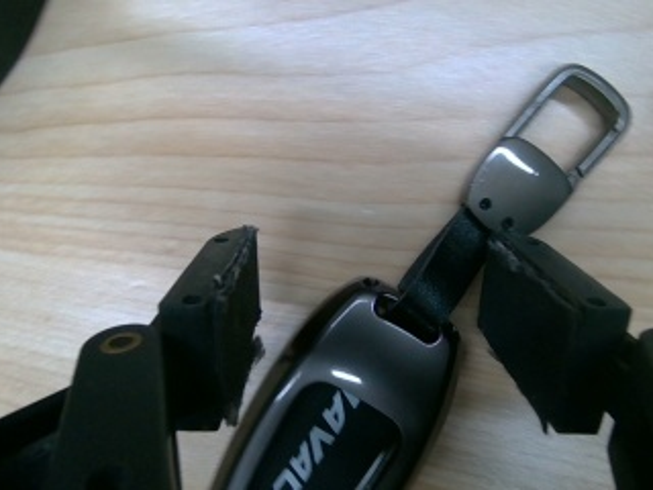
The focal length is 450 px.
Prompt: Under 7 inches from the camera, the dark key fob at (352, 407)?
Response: yes

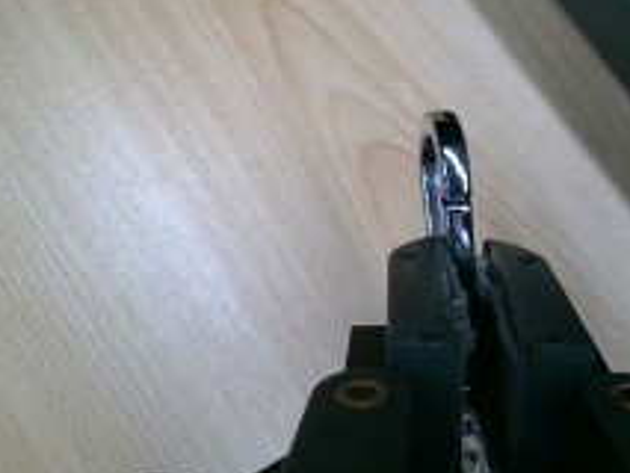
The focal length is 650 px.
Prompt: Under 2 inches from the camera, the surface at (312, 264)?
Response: no

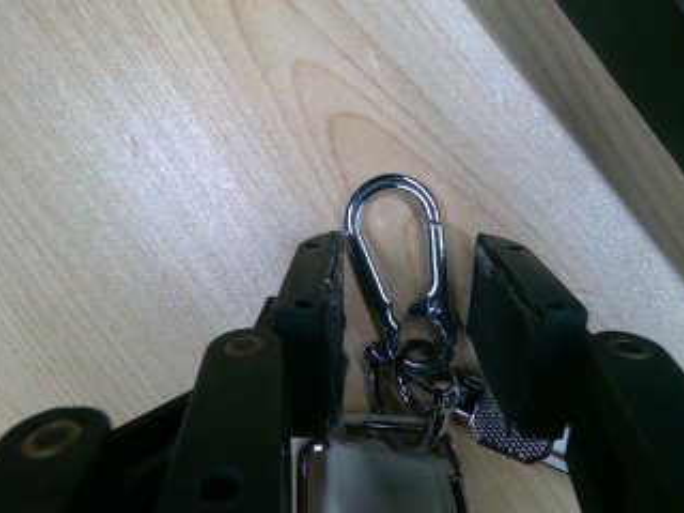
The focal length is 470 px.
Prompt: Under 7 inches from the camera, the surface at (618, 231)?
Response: yes

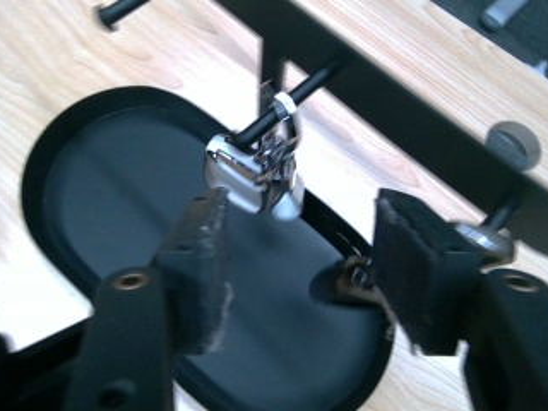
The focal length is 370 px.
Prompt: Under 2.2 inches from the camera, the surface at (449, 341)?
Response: no

